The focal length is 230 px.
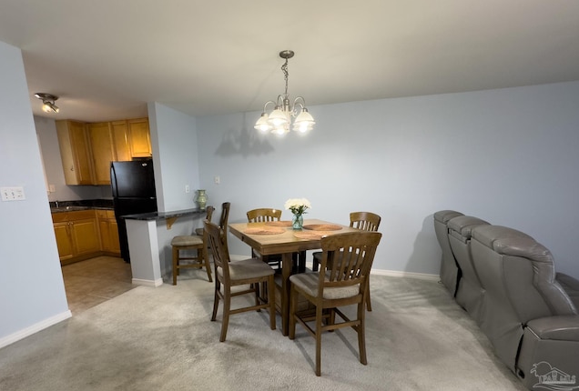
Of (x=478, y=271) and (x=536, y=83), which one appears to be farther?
(x=536, y=83)

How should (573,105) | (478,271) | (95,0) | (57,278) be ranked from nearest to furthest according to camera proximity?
(95,0) < (478,271) < (57,278) < (573,105)

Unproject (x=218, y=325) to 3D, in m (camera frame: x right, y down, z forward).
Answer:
(-0.62, 1.14, 2.02)

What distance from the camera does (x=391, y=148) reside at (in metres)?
2.97

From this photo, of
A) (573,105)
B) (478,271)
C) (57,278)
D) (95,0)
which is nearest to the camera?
(95,0)

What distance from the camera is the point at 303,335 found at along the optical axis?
6.13 ft

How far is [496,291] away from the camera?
155 cm

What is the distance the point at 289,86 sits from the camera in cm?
255

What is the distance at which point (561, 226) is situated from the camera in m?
2.56

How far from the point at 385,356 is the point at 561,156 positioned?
2.92 meters

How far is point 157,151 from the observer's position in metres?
3.05

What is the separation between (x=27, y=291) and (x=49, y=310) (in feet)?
0.89

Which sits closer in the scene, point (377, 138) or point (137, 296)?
point (137, 296)

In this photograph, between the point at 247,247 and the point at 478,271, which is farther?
the point at 247,247

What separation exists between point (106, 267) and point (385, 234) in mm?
4108

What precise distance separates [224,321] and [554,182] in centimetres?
372

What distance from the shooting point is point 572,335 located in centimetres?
121

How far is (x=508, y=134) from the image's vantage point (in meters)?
2.64

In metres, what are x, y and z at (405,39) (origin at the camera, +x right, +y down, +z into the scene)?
(0.85, -1.14, 1.67)

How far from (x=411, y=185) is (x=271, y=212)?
1813mm

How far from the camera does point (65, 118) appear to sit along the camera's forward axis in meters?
3.71

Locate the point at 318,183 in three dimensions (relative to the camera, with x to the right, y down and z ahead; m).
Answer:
(0.41, -0.18, 3.28)

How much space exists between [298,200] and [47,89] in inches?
117
